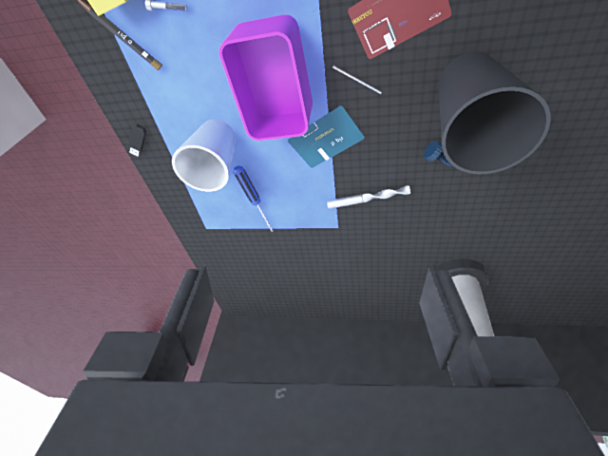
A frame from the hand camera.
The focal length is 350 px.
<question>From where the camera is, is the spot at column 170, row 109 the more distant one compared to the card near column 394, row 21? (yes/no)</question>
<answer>yes</answer>
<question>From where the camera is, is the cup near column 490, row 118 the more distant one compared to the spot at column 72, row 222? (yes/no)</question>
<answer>no</answer>
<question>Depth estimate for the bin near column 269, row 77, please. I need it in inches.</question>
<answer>15.5 inches from the camera.</answer>
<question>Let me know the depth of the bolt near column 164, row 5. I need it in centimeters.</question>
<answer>I'd estimate 34.9 centimeters.</answer>
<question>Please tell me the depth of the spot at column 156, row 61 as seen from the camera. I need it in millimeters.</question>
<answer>I'd say 393 millimeters.</answer>
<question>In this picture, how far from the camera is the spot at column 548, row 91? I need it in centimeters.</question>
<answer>37.5 centimeters, roughly.</answer>
